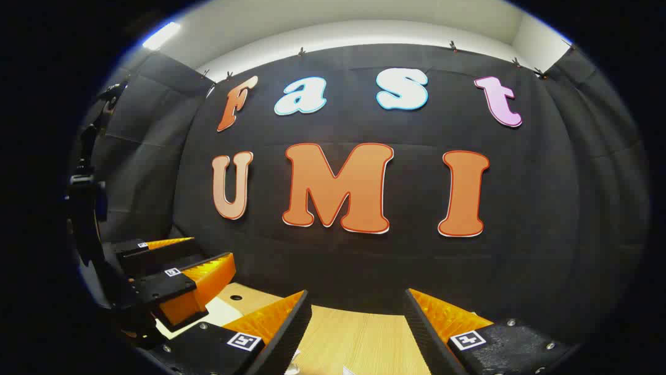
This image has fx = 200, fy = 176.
What is the depth value of the point at x=223, y=249? Close to 70.1 cm.
In three-dimensional space, how far apart are the point at x=323, y=150 and the point at x=223, y=249? My estimate is 61.0 cm.
Who is nearer to the camera, the point at x=231, y=126 or the point at x=395, y=69? The point at x=395, y=69, by the look of it.
The point at x=247, y=278 or the point at x=319, y=165, which one's closer? It's the point at x=319, y=165.
Estimate the distance from the camera to the point at x=323, y=150. Looks like 60.4 cm.
Not the pixel distance, the real one: how far is the point at x=446, y=72 from the point at x=247, y=278? Approximately 118.2 cm.
For this image, determine the depth of the point at x=446, y=72. Roughly 50.2 cm.
